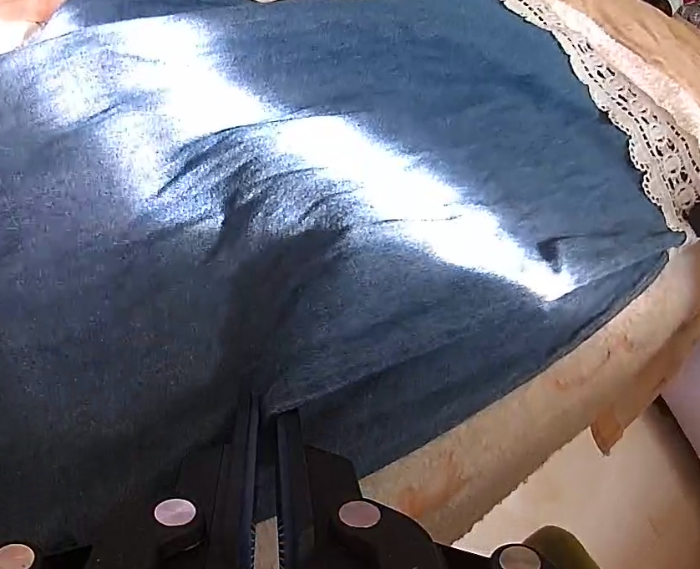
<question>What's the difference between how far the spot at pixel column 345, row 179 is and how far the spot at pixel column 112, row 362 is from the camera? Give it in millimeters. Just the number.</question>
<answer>47</answer>
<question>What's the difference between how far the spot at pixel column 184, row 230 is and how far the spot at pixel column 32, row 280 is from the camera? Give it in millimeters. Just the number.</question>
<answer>21</answer>
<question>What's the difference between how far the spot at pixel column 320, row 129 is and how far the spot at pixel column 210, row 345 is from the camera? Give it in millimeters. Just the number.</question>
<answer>48</answer>
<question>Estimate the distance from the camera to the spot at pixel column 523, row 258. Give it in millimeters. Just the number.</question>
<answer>161</answer>
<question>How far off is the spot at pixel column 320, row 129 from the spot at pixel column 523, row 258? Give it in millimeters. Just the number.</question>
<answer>78</answer>
